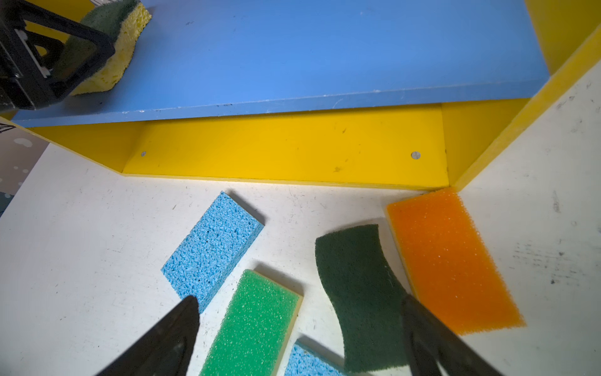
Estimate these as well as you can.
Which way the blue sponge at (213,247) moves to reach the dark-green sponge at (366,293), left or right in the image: right.
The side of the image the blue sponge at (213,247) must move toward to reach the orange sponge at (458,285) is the right.
